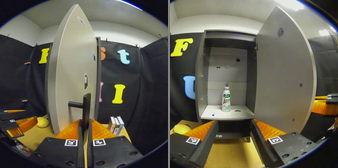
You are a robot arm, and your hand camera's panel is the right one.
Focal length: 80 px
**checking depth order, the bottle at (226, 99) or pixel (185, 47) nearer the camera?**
bottle at (226, 99)

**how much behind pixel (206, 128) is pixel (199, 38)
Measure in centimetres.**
62.7

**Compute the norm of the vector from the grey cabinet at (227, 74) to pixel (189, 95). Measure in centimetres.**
53.1

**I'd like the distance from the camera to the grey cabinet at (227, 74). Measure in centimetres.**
68.7

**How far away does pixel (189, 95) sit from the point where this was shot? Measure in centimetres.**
67.4

